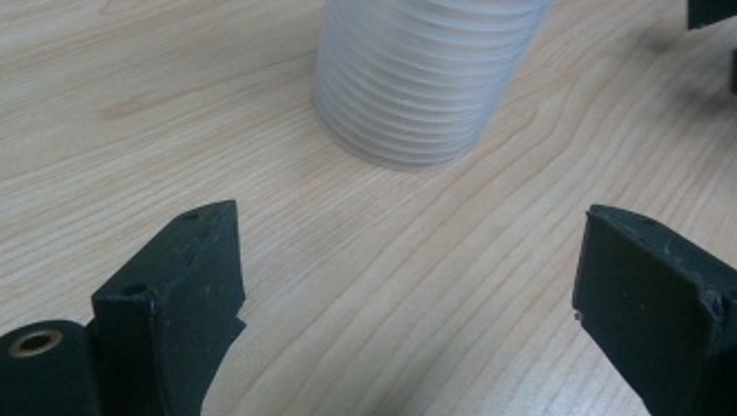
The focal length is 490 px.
Determine whether the spot at (x=426, y=276) or the spot at (x=50, y=281) is closer to the camera. Answer: Should be the spot at (x=50, y=281).
How far is the cylinder seen at (x=428, y=56) from me, looking through this camera, in cm? Answer: I'd estimate 14.3 cm.
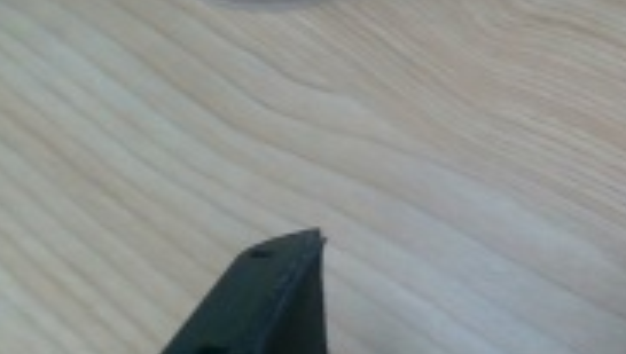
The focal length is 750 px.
Determine whether the spot at (x=338, y=60) or the spot at (x=352, y=187) is closer to the camera. Answer: Should be the spot at (x=352, y=187).
How far is the spot at (x=576, y=269) from me, looking through this camera, in cm? Answer: I'd estimate 13.7 cm.
